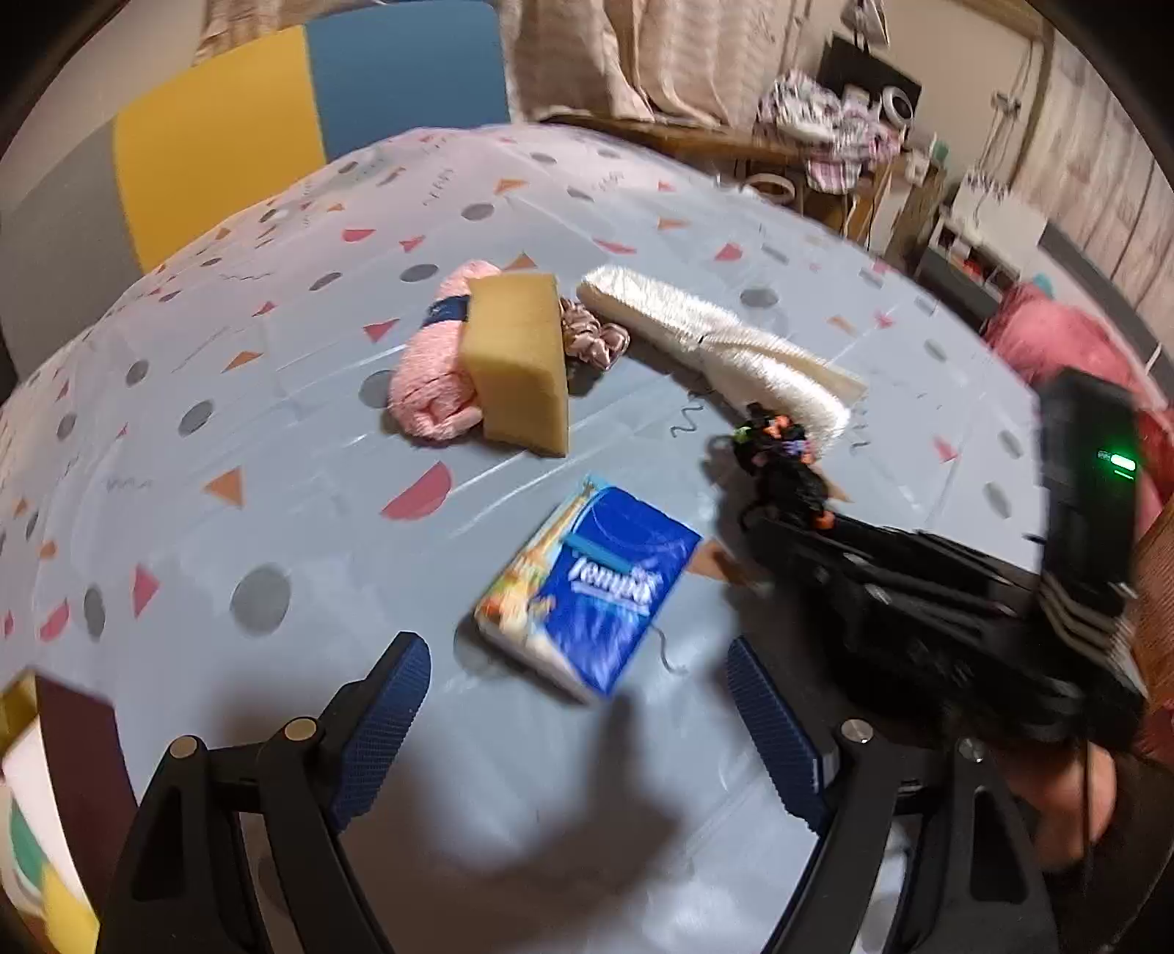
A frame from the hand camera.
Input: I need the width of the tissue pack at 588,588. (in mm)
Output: 53 mm
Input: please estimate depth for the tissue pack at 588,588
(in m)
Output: 0.152 m
